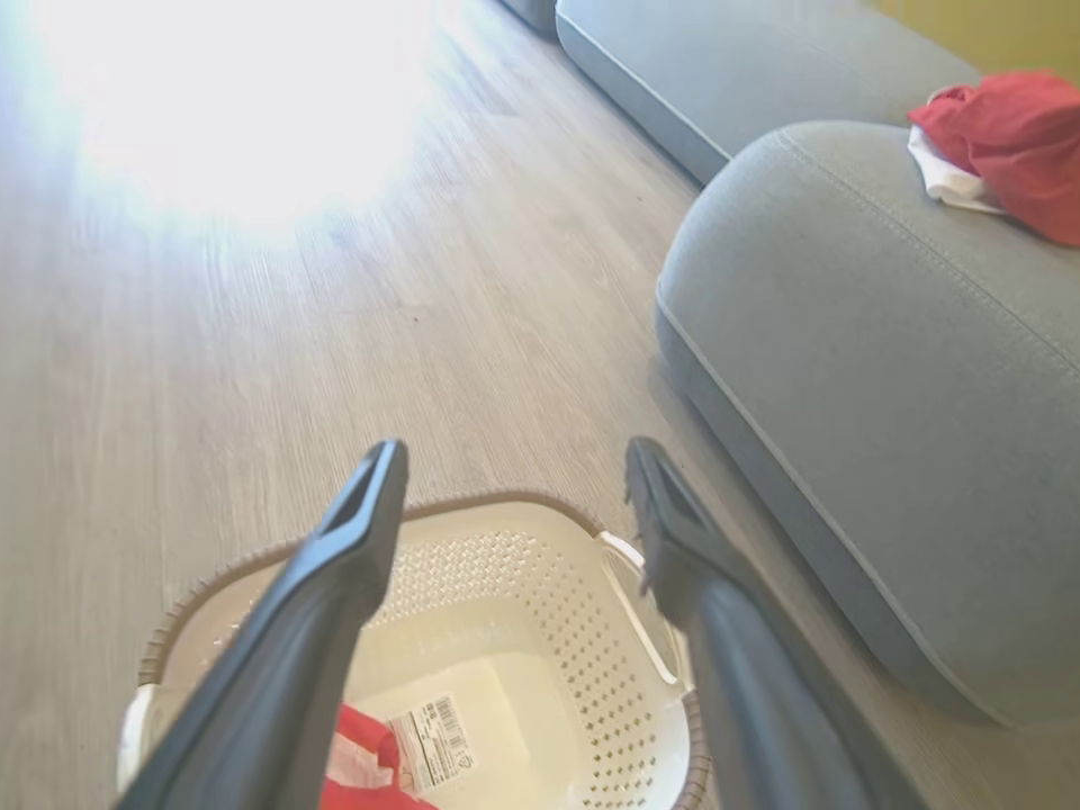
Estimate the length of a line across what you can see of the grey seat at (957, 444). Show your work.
Actual span ≈ 41.1 cm
Opposite edges: (957, 210), (957, 711)
Span in the image = 711 − 210 = 501 px
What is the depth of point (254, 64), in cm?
110.8
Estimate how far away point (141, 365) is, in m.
0.584
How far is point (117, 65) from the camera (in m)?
0.976
